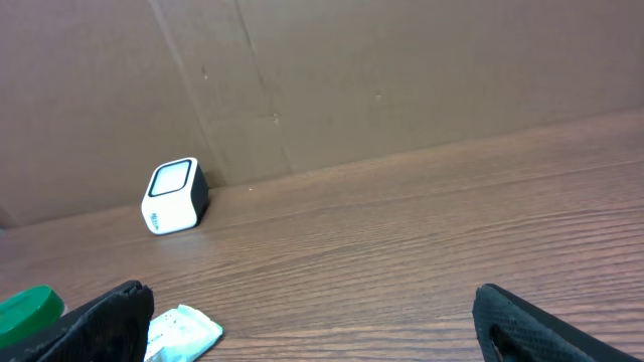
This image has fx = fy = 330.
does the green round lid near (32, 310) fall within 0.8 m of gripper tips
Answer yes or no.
Yes

